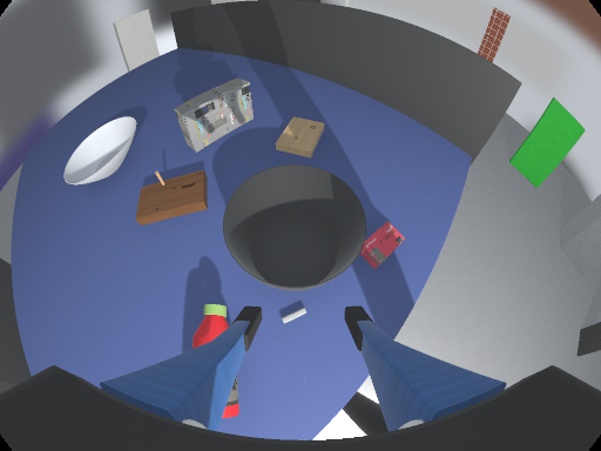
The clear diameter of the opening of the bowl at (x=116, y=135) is 0.24m.
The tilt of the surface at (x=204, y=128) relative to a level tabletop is 90°.
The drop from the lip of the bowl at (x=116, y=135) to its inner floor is 0.06m.
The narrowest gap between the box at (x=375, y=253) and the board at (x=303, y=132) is 0.20m.
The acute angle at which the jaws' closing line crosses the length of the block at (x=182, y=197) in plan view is 15°.
